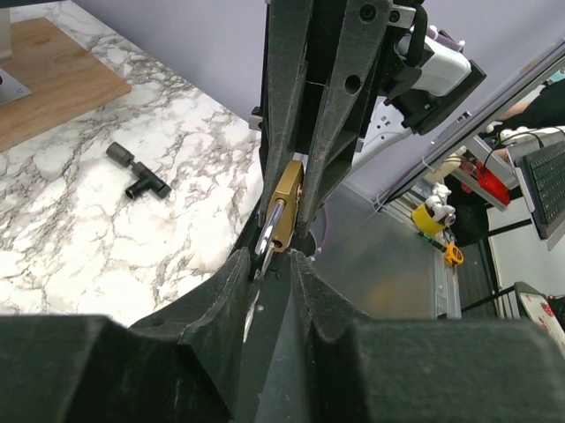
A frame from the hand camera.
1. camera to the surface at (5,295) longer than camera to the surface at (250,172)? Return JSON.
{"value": false}
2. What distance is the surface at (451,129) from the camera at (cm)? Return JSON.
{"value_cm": 77.7}
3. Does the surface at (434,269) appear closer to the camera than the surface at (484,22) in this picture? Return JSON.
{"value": false}
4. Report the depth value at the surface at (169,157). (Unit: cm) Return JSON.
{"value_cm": 68.9}
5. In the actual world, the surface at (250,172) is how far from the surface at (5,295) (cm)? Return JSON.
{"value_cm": 48.8}
